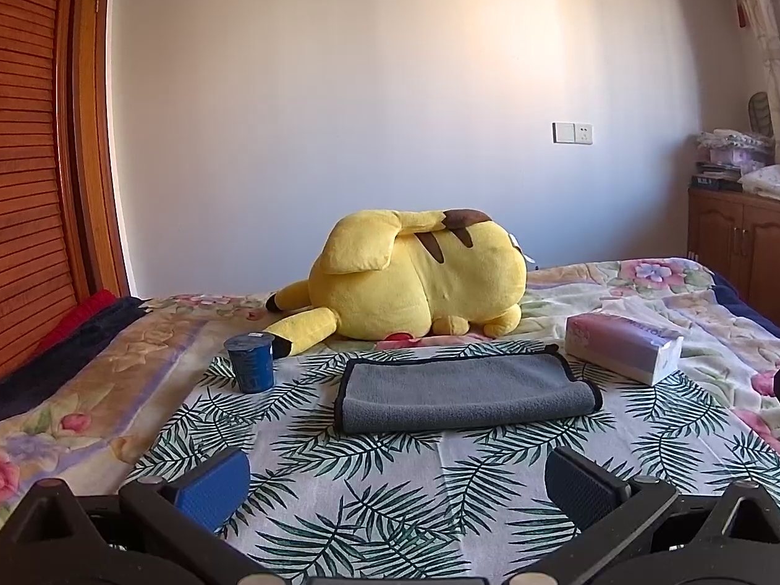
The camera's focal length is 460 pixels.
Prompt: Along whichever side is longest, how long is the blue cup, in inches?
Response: 3.1

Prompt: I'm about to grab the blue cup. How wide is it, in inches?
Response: 2.1

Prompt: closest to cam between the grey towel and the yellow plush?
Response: grey towel

